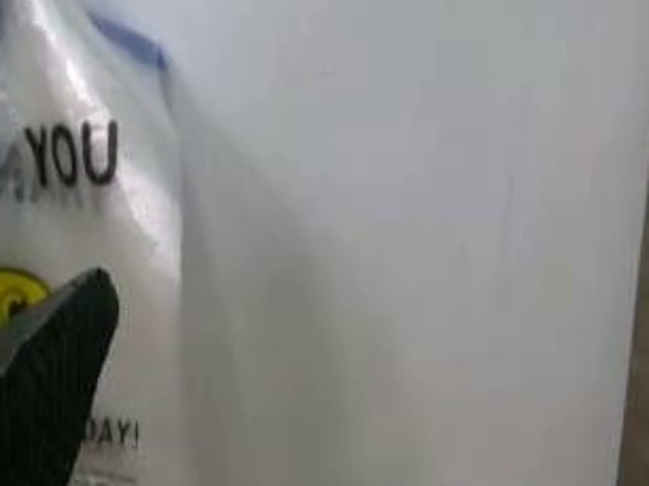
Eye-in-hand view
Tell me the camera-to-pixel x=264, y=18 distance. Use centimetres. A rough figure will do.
Relative to the camera, pixel x=264, y=18 sits at a depth of 50 centimeters.

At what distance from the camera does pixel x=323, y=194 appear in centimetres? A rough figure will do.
The z-distance from the camera to pixel x=323, y=194 is 53 centimeters.

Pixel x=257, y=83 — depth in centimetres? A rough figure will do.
Along the camera's viewing axis, pixel x=257, y=83 is 51 centimeters out.

